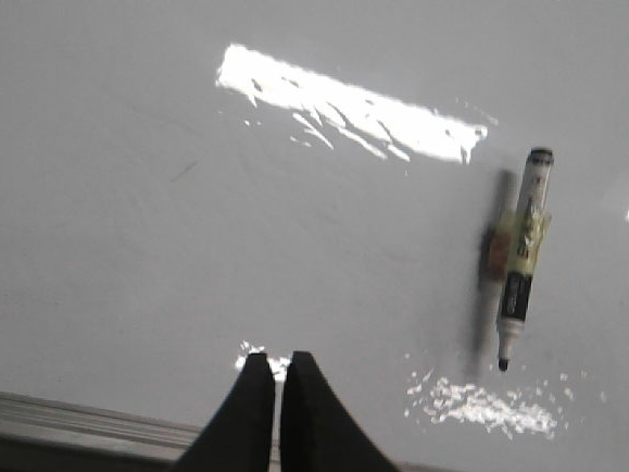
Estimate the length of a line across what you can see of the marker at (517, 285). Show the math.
True span ~ 12.8 cm
Edge pixels: (501, 370), (545, 149)
Span in the image = sqrt((545 - 501)**2 + (370 - 149)**2) = 225 px
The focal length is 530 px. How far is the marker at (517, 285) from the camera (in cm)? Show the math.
Distance from the camera = focal length * true span / span in the image = 530 * 12.8 / 225 = 30.2 cm
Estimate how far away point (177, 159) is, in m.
0.270
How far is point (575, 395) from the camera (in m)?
0.326
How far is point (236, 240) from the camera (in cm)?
27.4
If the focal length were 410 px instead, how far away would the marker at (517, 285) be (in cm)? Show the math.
Distance from the camera = focal length * true span / span in the image = 410 * 12.8 / 225 = 23.3 cm
